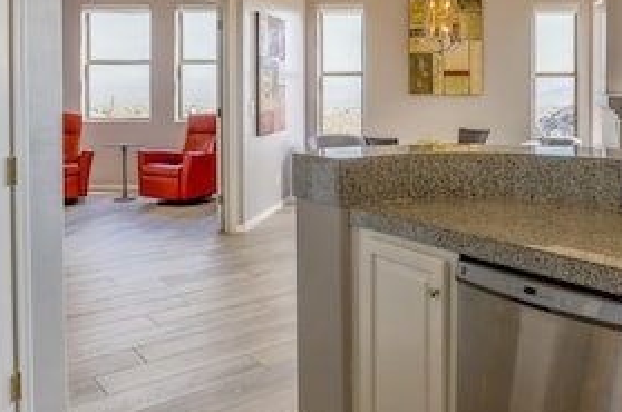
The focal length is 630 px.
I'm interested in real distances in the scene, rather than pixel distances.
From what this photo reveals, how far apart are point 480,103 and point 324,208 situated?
551 cm

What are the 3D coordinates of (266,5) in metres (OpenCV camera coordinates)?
(-0.42, -2.01, 6.36)

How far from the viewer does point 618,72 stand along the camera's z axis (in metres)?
6.04

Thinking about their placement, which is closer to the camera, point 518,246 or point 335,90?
point 518,246

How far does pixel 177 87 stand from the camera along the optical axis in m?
8.62

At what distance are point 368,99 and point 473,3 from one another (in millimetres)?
1717

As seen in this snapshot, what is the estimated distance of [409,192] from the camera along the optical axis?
2.33 metres

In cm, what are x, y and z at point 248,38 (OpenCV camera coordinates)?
(-54, -156, 599)

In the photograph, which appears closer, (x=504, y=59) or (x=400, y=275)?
(x=400, y=275)

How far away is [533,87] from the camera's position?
715 cm

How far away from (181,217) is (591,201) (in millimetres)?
5490

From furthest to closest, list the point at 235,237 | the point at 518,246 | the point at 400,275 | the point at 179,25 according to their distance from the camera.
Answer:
the point at 179,25 → the point at 235,237 → the point at 400,275 → the point at 518,246

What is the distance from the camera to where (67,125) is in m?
7.97

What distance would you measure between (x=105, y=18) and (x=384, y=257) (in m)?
7.59

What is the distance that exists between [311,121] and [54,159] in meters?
5.44

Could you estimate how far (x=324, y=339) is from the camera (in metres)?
2.40

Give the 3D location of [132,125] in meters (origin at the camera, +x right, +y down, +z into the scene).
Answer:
(-2.15, -1.08, 8.77)

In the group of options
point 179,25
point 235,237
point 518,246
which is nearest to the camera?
point 518,246

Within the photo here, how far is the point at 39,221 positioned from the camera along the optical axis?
2572mm

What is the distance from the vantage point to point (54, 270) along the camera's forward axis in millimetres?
2678

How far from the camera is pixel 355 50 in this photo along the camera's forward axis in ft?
25.3

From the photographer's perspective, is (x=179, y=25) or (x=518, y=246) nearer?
(x=518, y=246)

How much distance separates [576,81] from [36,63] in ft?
20.4
